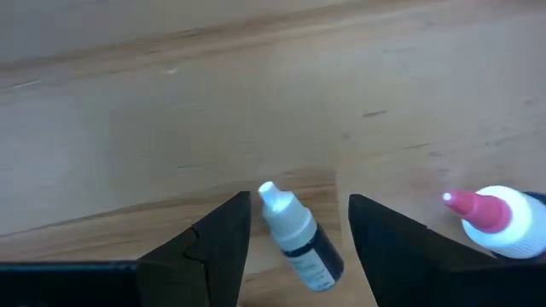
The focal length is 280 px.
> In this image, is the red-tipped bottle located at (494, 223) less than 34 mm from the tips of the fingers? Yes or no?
no
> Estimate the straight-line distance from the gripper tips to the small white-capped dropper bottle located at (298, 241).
About 0.015 m.
